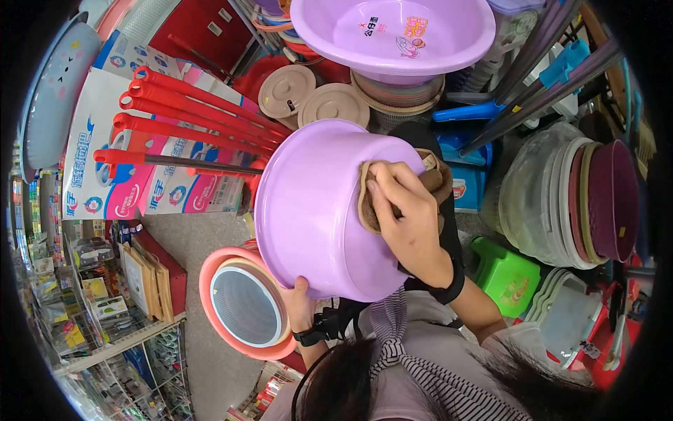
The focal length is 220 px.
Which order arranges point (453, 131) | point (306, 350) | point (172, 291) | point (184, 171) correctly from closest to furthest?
1. point (306, 350)
2. point (184, 171)
3. point (453, 131)
4. point (172, 291)

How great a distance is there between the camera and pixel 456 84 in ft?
1.695

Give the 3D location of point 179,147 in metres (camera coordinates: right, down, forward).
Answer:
(-0.432, -0.168, 0.465)

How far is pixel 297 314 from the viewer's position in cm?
32.4

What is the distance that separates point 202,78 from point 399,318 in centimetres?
69.4

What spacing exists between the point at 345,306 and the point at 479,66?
2.416 feet

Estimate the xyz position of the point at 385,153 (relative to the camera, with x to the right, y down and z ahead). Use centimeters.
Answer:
(6.2, -6.6, 25.3)

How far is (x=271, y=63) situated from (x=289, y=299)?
99.3 cm

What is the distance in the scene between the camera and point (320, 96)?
60.8cm

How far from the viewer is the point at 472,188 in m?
0.702

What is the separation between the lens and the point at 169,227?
3.661 feet

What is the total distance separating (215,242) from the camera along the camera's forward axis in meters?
1.021

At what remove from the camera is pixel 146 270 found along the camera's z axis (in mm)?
772

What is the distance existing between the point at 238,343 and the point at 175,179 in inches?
20.95

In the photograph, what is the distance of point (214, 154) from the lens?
24.56 inches

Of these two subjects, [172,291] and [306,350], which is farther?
[172,291]

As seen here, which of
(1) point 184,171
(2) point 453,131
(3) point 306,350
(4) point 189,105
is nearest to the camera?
(4) point 189,105

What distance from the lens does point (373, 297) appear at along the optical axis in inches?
11.07

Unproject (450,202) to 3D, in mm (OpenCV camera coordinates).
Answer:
(260, -12, 433)

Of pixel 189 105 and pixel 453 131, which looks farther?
pixel 453 131

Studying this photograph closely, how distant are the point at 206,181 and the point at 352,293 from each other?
2.160ft

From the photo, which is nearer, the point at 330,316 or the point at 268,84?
the point at 330,316

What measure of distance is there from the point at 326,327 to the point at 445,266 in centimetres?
25.5
